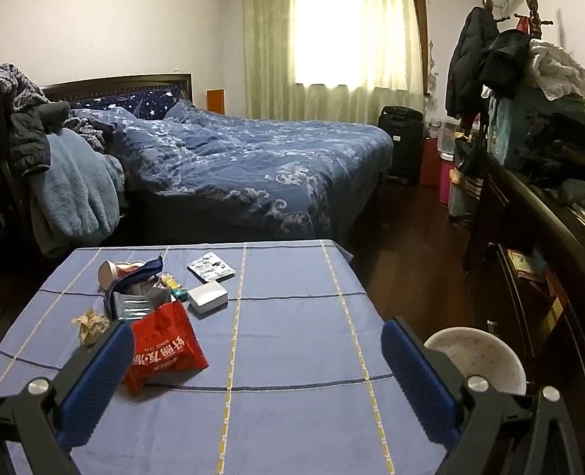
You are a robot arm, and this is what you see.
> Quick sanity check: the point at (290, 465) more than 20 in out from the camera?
No.
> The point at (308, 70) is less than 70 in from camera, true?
No.
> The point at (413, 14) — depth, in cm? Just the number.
232.7
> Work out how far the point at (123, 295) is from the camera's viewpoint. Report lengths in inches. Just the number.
13.6
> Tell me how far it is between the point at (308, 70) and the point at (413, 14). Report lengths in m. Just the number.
1.390
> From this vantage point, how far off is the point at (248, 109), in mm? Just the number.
3531
